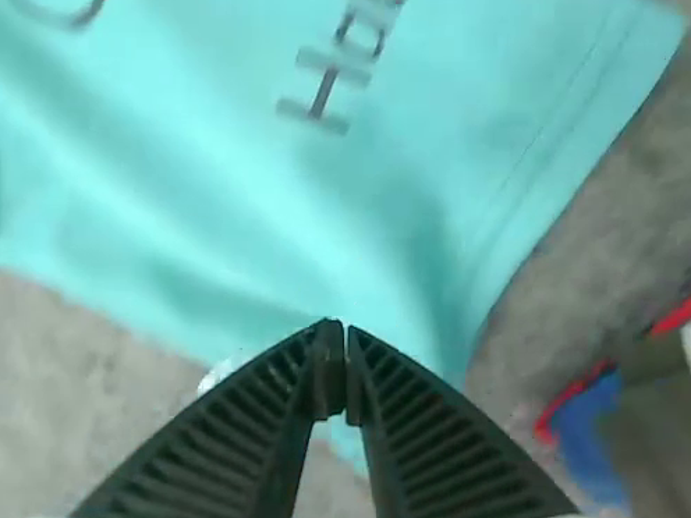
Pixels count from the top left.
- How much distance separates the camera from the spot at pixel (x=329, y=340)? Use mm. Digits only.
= 128
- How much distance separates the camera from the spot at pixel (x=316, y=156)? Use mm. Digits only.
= 178
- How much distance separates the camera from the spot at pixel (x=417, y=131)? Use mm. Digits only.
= 172
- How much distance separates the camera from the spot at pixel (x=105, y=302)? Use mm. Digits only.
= 209
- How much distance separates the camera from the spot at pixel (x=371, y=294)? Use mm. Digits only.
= 198
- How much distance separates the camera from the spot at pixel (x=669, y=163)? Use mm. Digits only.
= 169
